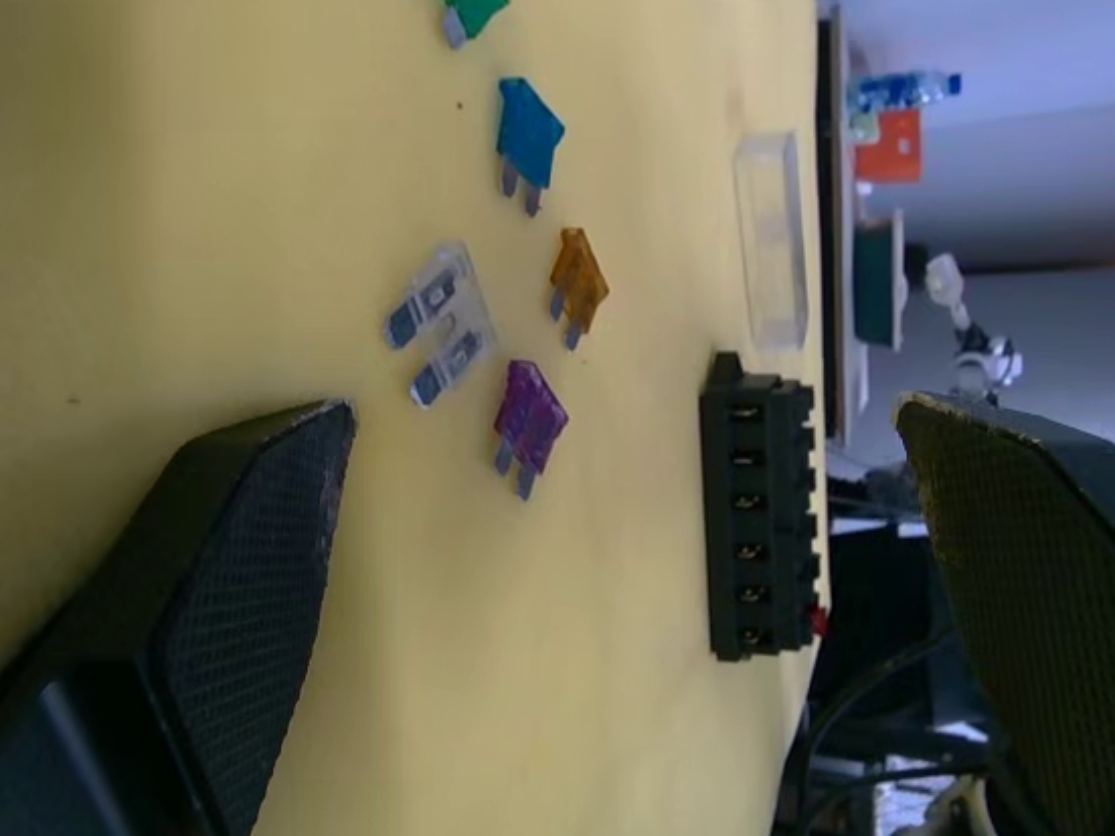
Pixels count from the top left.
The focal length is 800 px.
object width the fuse box @ (759, 523)	1.4 inches
the fuse box @ (759, 523) longest visible dimension	3.8 inches
farther one between the fuse box @ (759, 523) and the fuses @ (529, 424)	the fuse box
